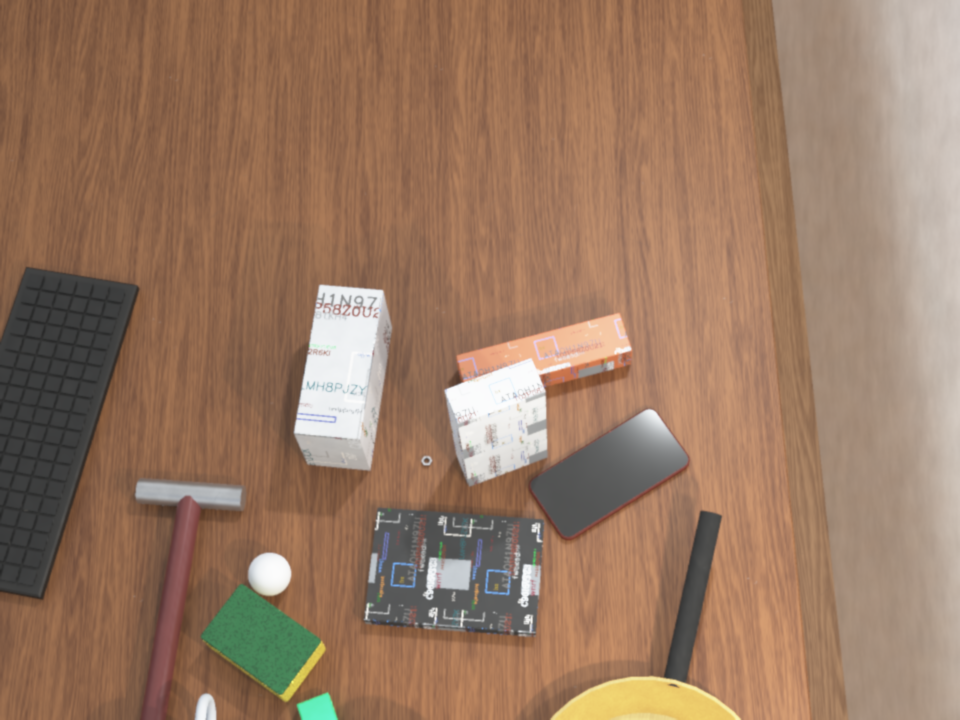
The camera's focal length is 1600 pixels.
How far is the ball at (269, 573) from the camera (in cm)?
160.0
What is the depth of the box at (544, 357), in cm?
169.2
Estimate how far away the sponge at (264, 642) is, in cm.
160.0
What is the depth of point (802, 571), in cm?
245.4
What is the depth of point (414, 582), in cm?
161.4
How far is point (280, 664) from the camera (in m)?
1.566
